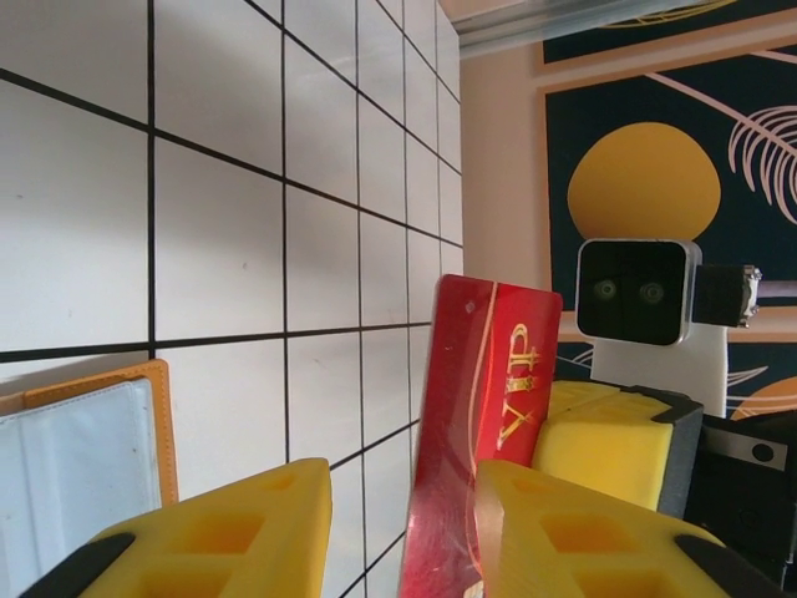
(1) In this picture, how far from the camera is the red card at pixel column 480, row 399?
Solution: Around 10.4 centimeters.
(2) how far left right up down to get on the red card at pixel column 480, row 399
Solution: Shift it 1.6 centimeters right and 0.8 centimeters up.
